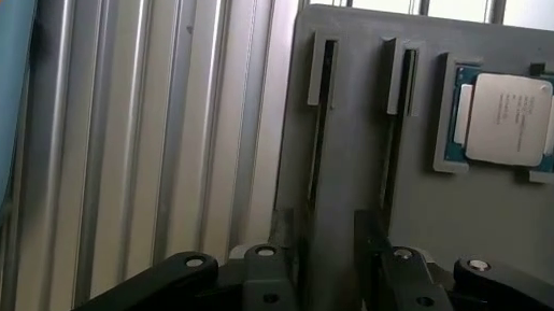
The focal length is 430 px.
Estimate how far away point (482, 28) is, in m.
0.214
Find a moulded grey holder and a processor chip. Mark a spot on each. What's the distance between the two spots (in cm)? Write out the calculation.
Moulded grey holder: pixel (369, 103), depth ≈ 21.5 cm
Processor chip: pixel (508, 128), depth ≈ 20.1 cm
Gap in the image plane ≈ 6.5 cm
Depth gap = 21.5 - 20.1 = 1.4 cm
Distance = √(gap in the image plane² + depth gap²) = √(6.5² + 1.4²) = 6.6 cm
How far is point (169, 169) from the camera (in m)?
0.228
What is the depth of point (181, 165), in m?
0.226
